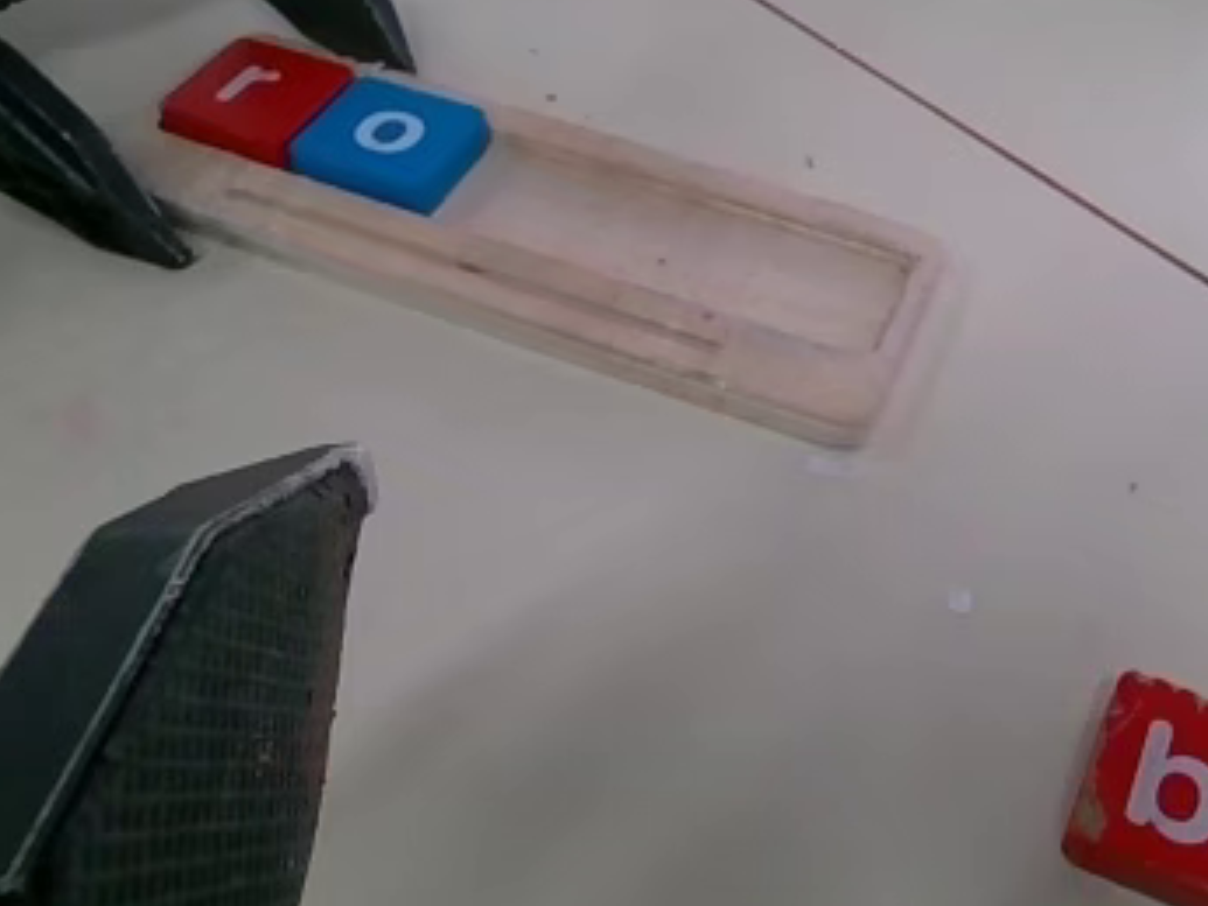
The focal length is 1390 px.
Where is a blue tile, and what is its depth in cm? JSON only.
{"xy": [393, 145], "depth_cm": 26.8}
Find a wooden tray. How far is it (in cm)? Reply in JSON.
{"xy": [744, 299], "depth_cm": 26.2}
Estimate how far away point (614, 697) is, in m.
0.209
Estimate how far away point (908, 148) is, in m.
0.305
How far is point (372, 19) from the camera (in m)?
0.288
